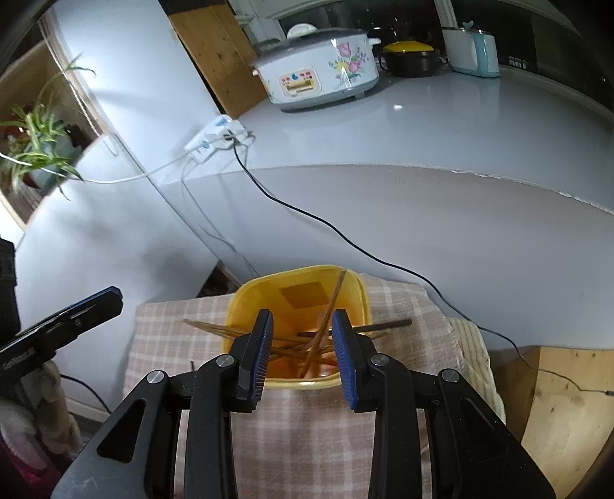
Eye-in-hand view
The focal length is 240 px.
If I'm looking through this camera, how far away is the spot at (354, 397) in inches? Tell me briefly.
Answer:
Roughly 2.5 inches.
If I'm looking through this camera, how far away is the spot at (242, 195) in inches? Tell me briefly.
Answer:
Roughly 15.3 inches.
If I'm looking through this camera, how far away is the spot at (396, 62) in inches? Tell me briefly.
Answer:
Roughly 16.4 inches.
If I'm looking through this camera, how far away is the spot at (192, 103) in inches? Tell me briefly.
Answer:
Roughly 20.2 inches.
If I'm looking through this camera, how far away is the spot at (255, 354) in inches? Tell me briefly.
Answer:
Roughly 3.1 inches.
If I'm looking through this camera, how far away is the spot at (278, 321) in inches? Tell me briefly.
Answer:
Roughly 11.7 inches.
Check whether the distance from the camera to the spot at (246, 95) is below 11 inches.
Answer:
no
